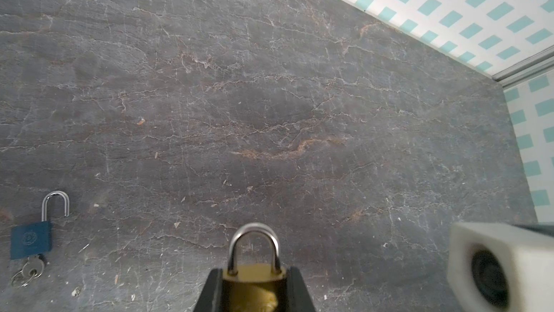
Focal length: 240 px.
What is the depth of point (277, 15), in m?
0.385
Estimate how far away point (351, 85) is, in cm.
39.4
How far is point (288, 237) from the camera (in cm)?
28.3
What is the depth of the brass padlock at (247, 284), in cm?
8.3
